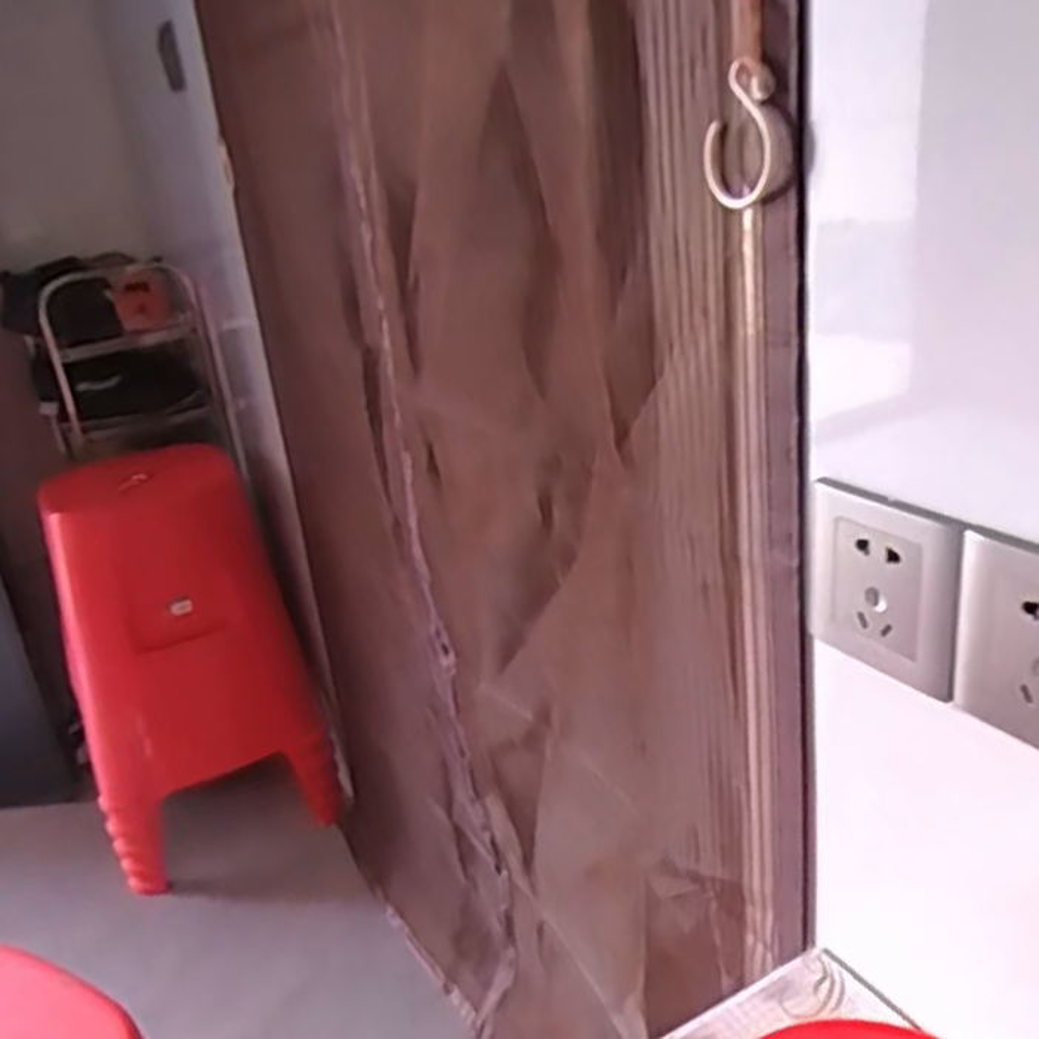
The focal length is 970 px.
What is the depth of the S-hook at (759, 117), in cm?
45.1
